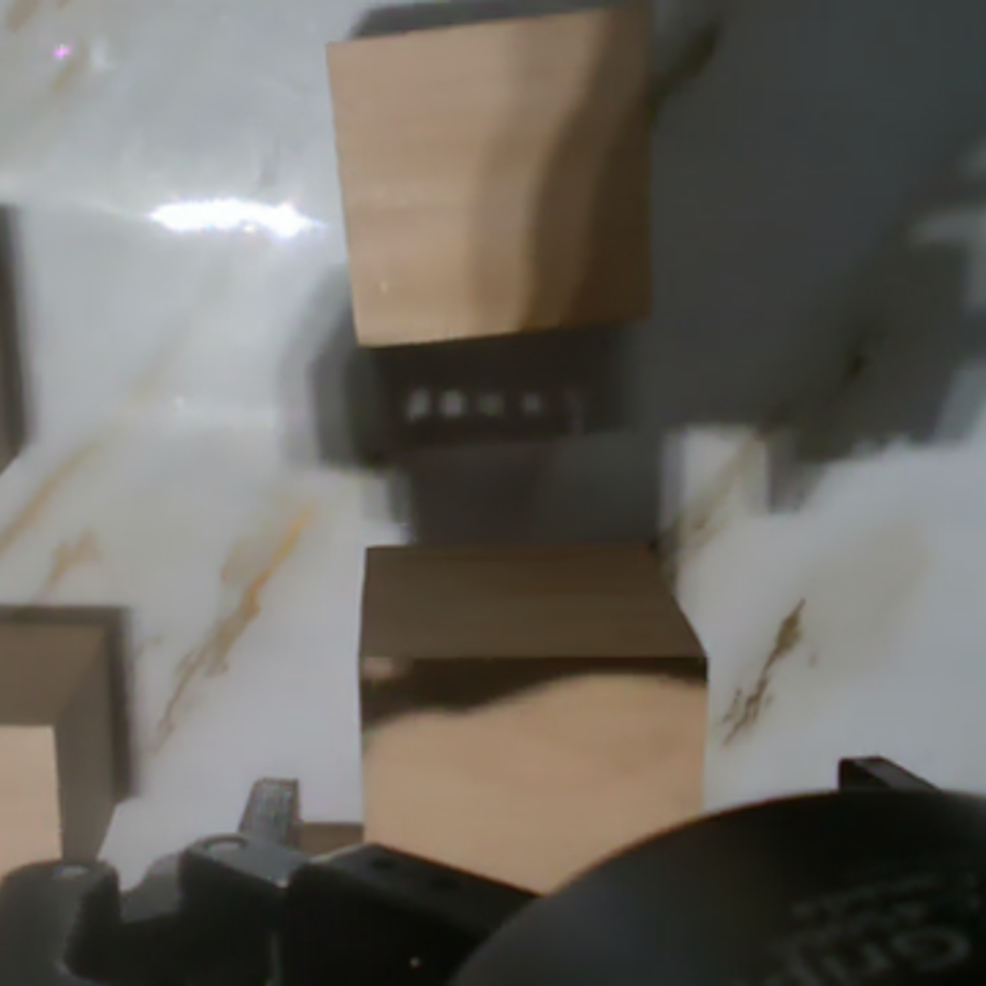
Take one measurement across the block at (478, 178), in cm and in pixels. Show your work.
True size: about 5.9 cm
Edge pixels: (344, 192), (646, 161)
Apparent size = sqrt((646 - 344)^2 + (192 - 161)^2) = 304 px
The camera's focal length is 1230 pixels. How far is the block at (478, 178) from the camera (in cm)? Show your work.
Distance = focal length * true size / apparent size = 1230 * 5.9 / 304 = 23.9 cm
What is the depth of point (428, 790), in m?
0.22
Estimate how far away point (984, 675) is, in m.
0.34
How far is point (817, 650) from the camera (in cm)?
33.5
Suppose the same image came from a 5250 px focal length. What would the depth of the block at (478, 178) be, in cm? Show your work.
Distance = focal length * true size / apparent size = 5250 * 5.9 / 304 = 101.9 cm
